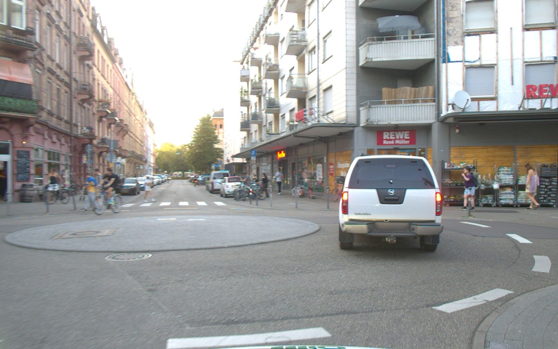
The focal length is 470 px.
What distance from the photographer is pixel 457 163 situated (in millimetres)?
20521

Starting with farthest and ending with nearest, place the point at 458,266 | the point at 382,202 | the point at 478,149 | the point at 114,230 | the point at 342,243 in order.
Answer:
1. the point at 478,149
2. the point at 114,230
3. the point at 342,243
4. the point at 382,202
5. the point at 458,266

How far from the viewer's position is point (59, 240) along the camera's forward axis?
10.2 metres

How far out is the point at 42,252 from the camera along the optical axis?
907 cm

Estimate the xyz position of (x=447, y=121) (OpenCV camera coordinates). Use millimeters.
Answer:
(7173, -2085, 20530)

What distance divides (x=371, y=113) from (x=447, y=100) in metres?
3.36

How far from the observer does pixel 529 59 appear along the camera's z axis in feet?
65.5

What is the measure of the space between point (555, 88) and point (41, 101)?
25.0 meters

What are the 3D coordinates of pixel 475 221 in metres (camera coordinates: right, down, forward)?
(5.80, 1.43, 14.22)

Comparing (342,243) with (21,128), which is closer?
(342,243)

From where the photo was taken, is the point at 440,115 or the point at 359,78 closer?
the point at 440,115

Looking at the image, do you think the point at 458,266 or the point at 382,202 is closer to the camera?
the point at 458,266

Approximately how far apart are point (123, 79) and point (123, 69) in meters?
3.19

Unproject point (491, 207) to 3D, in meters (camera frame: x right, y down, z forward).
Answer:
(8.18, 1.34, 18.45)

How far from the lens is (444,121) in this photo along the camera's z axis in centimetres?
2055

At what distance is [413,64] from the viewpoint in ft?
72.4

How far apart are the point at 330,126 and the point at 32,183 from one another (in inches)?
664

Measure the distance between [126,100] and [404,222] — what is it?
7569 cm

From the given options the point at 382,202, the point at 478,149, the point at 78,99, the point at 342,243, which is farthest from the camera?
the point at 78,99

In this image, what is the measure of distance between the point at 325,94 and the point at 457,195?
927 cm

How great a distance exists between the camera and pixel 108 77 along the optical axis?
56609 mm

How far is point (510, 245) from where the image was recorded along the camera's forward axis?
9.60 meters

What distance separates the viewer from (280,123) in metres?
36.9
